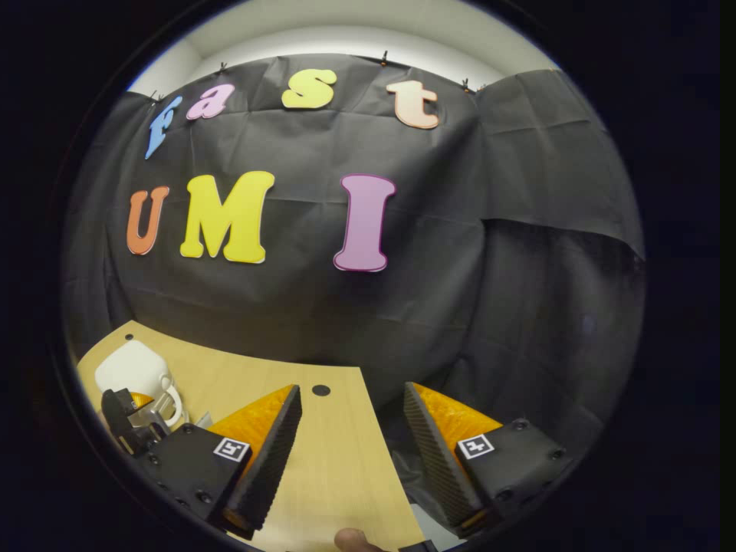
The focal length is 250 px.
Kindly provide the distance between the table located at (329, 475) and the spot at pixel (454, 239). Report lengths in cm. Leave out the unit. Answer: 86.0
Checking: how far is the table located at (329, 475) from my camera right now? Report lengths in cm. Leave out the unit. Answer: 33.9
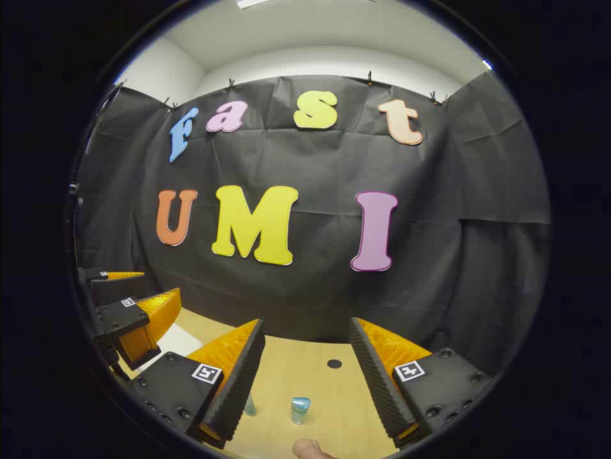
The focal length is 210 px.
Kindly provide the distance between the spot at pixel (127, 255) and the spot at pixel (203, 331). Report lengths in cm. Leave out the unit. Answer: 74.8
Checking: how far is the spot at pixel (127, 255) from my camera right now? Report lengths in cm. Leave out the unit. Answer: 89.9
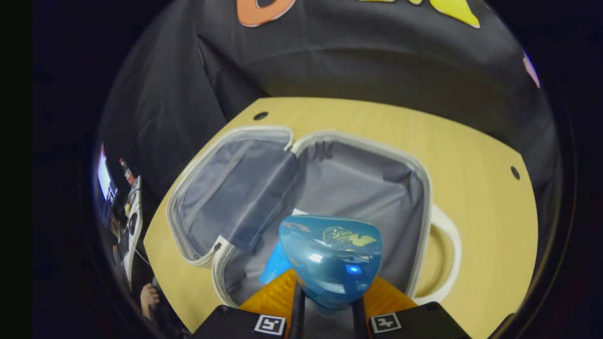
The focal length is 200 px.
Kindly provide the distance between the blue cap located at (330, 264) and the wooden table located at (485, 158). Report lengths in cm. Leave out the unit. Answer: 48.1
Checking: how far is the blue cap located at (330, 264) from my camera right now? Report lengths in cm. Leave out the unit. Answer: 8.3
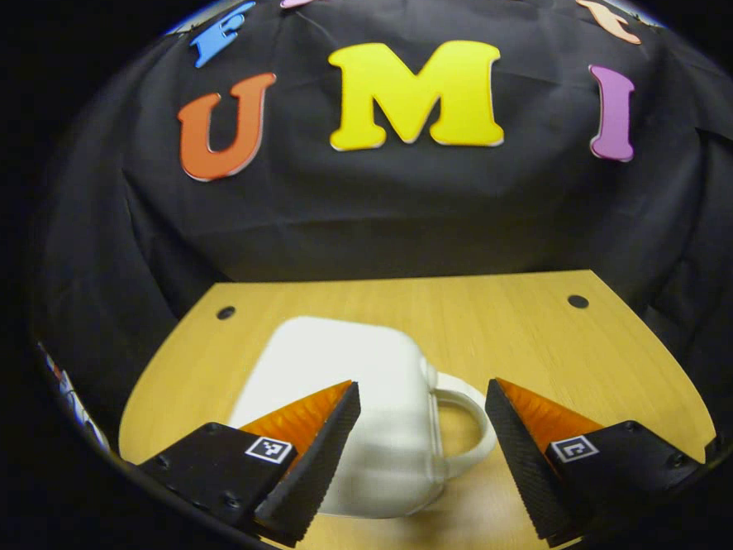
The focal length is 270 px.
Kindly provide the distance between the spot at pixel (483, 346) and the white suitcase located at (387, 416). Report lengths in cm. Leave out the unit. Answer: 28.2
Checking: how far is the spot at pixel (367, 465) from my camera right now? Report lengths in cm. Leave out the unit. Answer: 15.2
